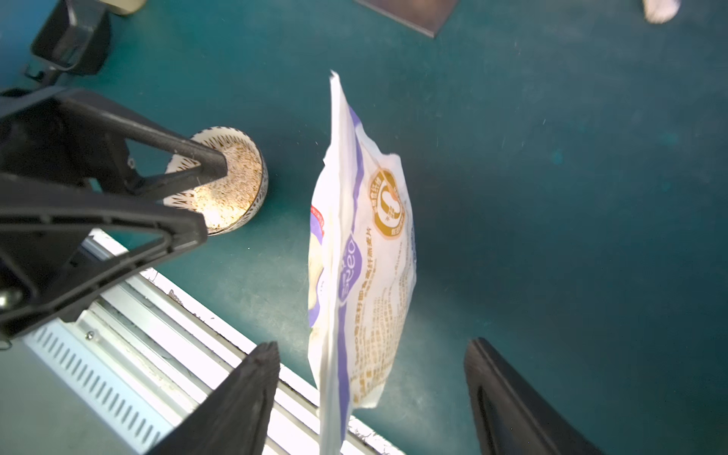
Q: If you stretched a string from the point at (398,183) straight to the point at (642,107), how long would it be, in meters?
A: Just about 0.343 m.
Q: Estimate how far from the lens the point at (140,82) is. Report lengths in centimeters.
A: I'd estimate 39.1 cm.
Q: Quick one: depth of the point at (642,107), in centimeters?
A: I'd say 29.5 cm.
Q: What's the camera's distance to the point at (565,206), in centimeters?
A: 28.2 cm from the camera.
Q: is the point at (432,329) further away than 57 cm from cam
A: No
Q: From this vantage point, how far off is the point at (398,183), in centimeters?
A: 16.6 cm or so.
